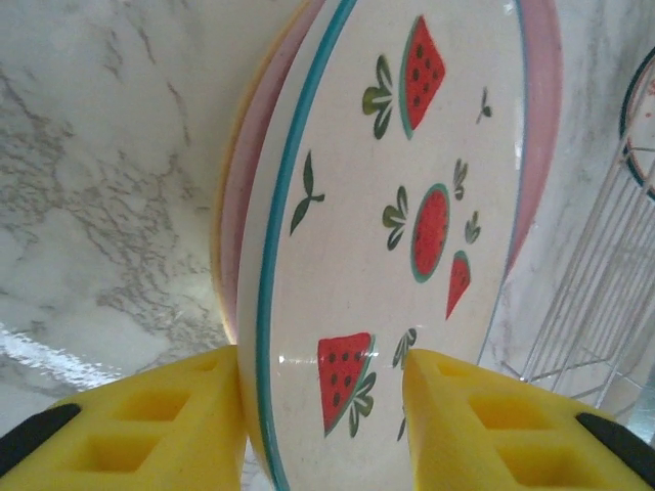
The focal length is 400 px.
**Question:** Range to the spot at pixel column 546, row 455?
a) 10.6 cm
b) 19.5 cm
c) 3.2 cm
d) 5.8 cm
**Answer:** d

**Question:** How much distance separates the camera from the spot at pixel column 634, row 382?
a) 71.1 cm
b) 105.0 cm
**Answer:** a

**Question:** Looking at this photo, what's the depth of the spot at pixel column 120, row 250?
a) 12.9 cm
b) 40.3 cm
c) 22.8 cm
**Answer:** a

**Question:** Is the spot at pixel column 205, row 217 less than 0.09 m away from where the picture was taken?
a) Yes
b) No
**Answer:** b

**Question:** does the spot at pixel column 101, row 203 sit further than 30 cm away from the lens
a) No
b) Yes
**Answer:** a

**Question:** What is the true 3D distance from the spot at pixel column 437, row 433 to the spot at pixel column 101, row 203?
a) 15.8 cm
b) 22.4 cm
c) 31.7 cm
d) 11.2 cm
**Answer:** d

